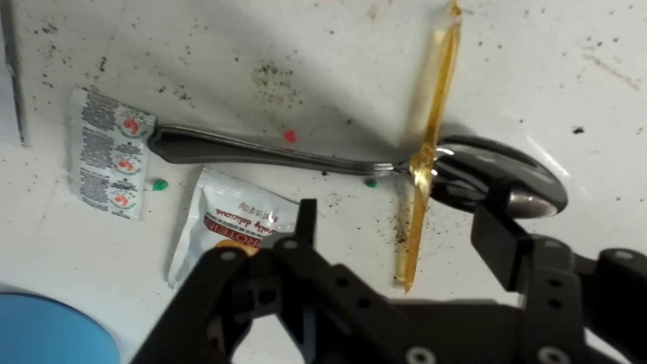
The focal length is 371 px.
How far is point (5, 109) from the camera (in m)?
0.180
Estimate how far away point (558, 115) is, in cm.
16.0
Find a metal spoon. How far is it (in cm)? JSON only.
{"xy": [506, 166], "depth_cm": 15.7}
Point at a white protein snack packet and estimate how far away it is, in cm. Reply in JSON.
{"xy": [238, 212], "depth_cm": 20.2}
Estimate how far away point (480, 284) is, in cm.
22.9
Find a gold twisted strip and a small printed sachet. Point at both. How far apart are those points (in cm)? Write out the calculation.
Gold twisted strip: pixel (422, 174), depth ≈ 17.4 cm
Small printed sachet: pixel (111, 153), depth ≈ 19.0 cm
Gap across the image ≈ 15.5 cm
Depth gap = 19.0 − 17.4 = 1.6 cm
Total distance = √(gap across the image² + depth gap²) = √(15.5² + 1.6²) = 15.6 cm
